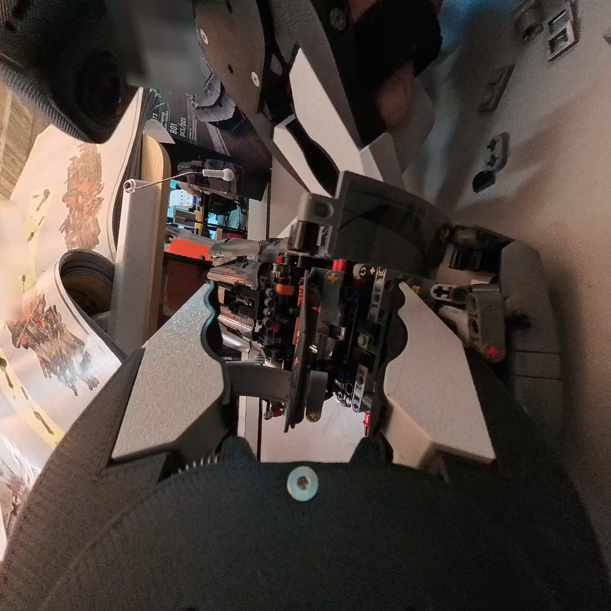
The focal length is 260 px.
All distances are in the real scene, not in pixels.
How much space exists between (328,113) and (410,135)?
44 millimetres

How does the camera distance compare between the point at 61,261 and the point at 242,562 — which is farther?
the point at 61,261

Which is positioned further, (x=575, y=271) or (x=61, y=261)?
(x=61, y=261)

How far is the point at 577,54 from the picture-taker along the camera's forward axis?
94 mm

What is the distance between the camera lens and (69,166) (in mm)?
285

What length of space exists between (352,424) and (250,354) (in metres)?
0.173

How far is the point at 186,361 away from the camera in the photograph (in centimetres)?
8.1

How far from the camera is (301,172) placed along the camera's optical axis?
5.96 inches

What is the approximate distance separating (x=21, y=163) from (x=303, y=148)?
6060mm

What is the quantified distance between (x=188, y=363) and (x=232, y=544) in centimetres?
5.0

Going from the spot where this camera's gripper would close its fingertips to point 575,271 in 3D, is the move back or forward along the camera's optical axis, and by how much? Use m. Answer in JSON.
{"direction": "back", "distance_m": 0.061}

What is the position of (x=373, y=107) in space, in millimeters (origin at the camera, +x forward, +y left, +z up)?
(97, -26, 74)

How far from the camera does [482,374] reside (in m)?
0.076

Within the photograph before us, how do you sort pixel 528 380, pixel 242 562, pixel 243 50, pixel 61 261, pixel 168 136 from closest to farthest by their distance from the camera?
pixel 242 562 → pixel 528 380 → pixel 243 50 → pixel 61 261 → pixel 168 136

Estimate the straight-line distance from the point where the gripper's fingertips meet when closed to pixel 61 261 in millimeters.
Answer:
172

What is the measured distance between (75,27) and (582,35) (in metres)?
0.175

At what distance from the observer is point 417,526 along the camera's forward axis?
44 millimetres

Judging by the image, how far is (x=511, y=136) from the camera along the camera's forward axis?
0.113 m

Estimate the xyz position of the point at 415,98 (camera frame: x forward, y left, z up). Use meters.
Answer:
(0.118, -0.051, 0.095)

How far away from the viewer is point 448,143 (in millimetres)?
140

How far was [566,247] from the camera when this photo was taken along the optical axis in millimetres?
94

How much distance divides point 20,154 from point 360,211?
6141mm

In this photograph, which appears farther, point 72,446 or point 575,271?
point 575,271

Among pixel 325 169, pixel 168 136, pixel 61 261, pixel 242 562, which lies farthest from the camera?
pixel 168 136

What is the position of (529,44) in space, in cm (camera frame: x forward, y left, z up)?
(10.9, -9.5, 11.1)

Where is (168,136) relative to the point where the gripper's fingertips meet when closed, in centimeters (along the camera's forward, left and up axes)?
(15.8, 16.5, 18.9)

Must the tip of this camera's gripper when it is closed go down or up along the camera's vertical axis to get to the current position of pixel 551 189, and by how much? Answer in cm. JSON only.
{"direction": "up", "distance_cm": 2.9}
